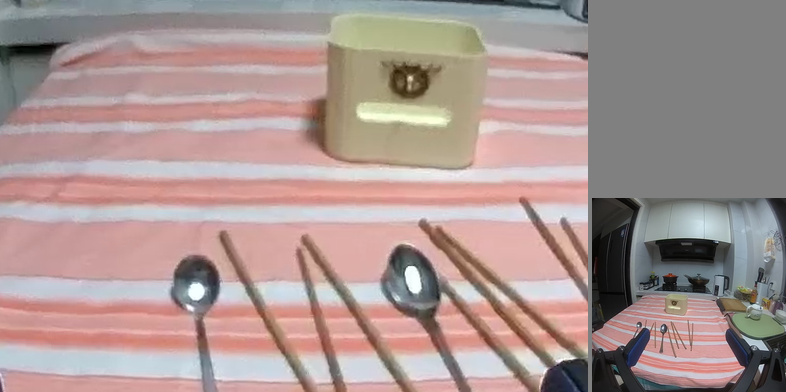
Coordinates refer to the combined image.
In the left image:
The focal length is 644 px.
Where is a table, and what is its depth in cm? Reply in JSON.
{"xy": [84, 158], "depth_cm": 67.0}
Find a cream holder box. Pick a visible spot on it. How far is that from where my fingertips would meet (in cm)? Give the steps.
Where the fingertips would meet: at (266, 348), depth ≈ 13.1 cm
Cream holder box: at (404, 102), depth ≈ 62.2 cm
Forward = object depth - fingertip depth = 62.2 - 13.1 = 49.1 cm
Right of the fingertips ≈ 13.6 cm
Down from the fingertips ≈ -11.3 cm
Straight-line distance = sqrt(forward^2 + right^2 + down^2) = sqrt(49.1^2 + 13.6^2 + (-11.3)^2) = 52.2 cm
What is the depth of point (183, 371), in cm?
40.8
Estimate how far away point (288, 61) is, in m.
0.930
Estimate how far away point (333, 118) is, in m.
0.652
